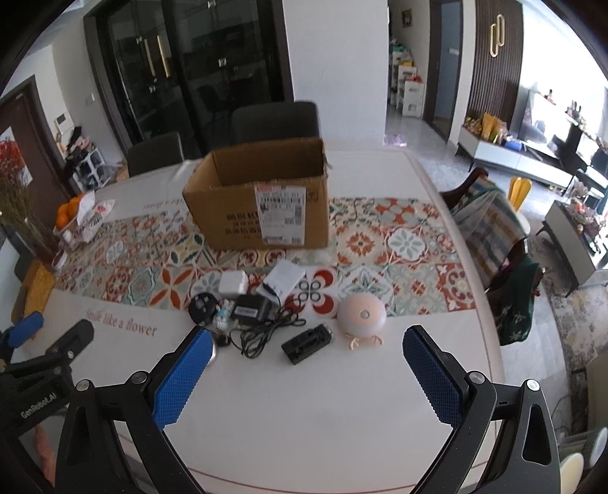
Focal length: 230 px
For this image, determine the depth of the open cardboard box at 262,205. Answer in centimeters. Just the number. 34.2
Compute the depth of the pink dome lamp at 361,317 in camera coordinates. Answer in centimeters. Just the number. 30.7
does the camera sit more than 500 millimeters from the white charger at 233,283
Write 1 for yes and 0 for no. 0
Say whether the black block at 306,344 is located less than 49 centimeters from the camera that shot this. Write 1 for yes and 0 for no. 1
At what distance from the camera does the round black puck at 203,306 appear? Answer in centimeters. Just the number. 34.3
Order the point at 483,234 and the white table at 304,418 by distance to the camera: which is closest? white table at 304,418
